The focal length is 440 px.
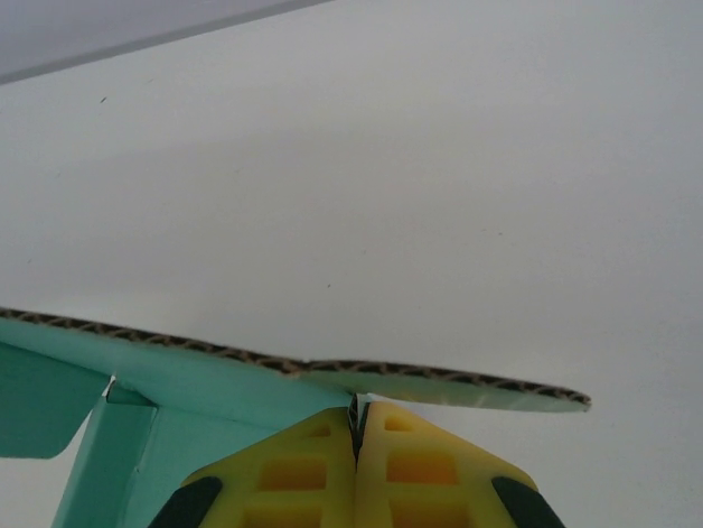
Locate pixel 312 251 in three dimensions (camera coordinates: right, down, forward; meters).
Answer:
(-0.023, -0.007, 0.259)

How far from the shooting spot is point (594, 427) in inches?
7.49

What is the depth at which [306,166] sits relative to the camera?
0.28m

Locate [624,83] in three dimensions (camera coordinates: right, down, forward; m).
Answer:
(0.161, -0.107, 0.256)

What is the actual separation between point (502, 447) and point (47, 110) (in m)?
0.44

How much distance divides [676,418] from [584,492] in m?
0.05

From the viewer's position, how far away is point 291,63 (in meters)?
0.33

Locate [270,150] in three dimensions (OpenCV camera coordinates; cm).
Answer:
(-5.5, -7.7, 29.8)

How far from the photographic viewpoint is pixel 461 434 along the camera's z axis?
201 mm

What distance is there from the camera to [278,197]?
280mm

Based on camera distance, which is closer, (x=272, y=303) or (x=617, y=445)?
(x=617, y=445)

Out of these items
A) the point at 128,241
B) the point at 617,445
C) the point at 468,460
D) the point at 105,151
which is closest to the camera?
the point at 468,460

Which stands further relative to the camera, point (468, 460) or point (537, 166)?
point (537, 166)

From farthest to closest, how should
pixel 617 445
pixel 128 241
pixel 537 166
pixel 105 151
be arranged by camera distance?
1. pixel 105 151
2. pixel 128 241
3. pixel 537 166
4. pixel 617 445

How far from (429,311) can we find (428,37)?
0.20 metres

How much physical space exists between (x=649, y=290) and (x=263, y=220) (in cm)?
21.4

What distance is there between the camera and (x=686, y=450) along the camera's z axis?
17.9 centimetres

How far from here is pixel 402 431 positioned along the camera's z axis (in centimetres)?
7.9

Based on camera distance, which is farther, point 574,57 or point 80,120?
point 80,120

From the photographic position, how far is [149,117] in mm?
341

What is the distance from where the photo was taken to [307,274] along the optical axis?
25.4 cm

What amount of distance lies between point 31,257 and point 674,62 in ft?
1.43

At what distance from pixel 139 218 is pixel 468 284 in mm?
224
